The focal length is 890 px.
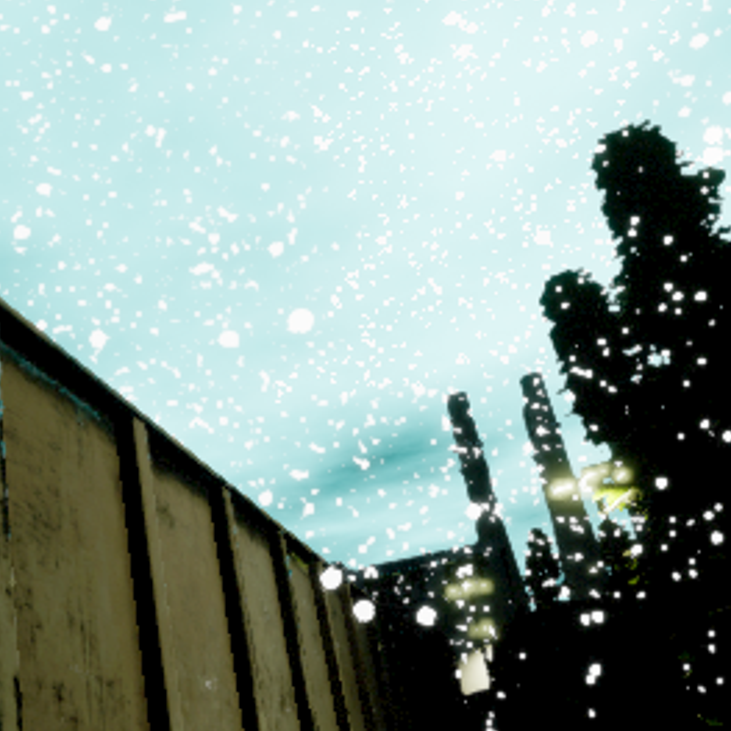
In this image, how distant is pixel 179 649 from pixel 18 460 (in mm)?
1310

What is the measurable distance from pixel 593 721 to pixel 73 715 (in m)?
17.4

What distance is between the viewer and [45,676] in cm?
238

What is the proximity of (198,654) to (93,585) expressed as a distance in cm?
102

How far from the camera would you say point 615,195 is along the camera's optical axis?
2528cm

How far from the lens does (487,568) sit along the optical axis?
65.4 meters

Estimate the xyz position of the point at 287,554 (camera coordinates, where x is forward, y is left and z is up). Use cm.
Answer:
(602, 56, -132)

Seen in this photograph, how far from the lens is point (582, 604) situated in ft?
61.9

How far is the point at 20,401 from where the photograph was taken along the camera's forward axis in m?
2.71

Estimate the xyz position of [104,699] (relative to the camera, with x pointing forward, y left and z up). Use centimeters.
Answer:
(271, 85, -109)

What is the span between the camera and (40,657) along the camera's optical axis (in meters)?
2.38

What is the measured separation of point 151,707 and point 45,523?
2.81ft

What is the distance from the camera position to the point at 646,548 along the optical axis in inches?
1066

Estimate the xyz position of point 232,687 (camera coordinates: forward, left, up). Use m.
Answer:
(4.05, 0.64, -1.53)

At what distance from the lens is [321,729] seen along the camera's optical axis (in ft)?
18.4

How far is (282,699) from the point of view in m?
4.88
